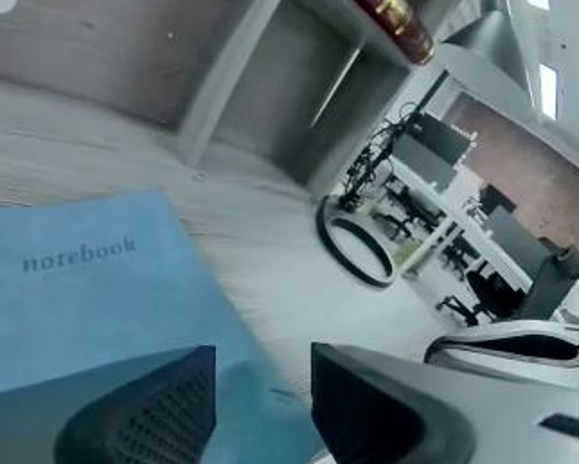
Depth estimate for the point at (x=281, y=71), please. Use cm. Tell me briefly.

Looking through the camera, the point at (x=281, y=71) is about 42.4 centimetres away.

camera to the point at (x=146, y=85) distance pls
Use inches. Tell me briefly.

The distance between the lens and the point at (x=146, y=85) is 13.3 inches.

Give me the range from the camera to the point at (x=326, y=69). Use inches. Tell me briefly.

The z-distance from the camera to the point at (x=326, y=69) is 18.0 inches.

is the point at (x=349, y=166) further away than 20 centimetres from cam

Yes.

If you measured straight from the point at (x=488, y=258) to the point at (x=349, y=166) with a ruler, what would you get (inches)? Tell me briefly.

The real-world distance between the point at (x=488, y=258) and the point at (x=349, y=166) is approximately 76.5 inches.

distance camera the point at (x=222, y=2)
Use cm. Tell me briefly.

The distance from the camera to the point at (x=222, y=2) is 29.9 centimetres.

